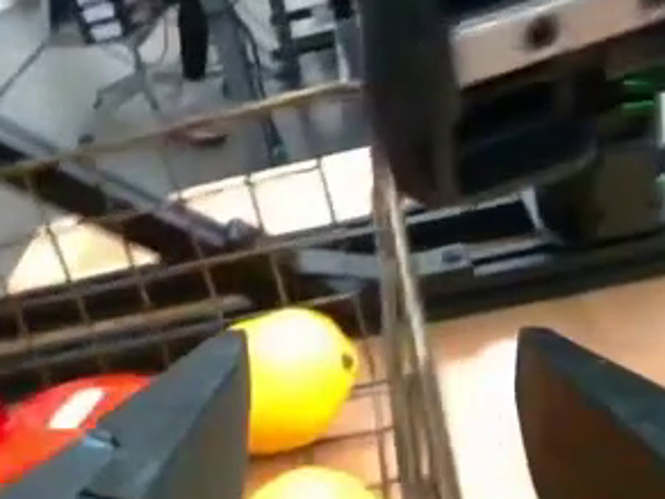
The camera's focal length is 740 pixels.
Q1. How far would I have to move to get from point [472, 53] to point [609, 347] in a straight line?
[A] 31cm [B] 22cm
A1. B

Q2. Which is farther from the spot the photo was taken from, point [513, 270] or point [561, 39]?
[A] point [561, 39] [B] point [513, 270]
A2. B

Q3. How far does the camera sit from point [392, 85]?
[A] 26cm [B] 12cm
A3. B

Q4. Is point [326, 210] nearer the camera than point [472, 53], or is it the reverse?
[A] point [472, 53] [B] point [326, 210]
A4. A

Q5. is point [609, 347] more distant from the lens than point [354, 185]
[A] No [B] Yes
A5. A

